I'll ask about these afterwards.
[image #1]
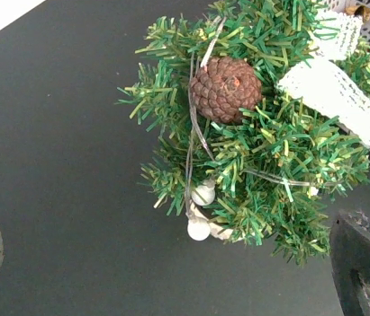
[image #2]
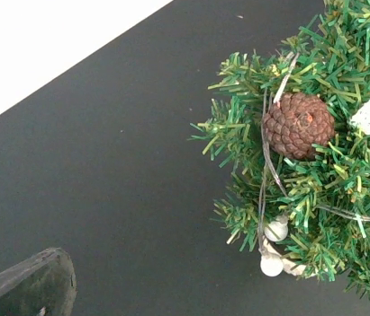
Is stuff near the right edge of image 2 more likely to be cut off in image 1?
no
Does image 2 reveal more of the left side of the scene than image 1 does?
yes
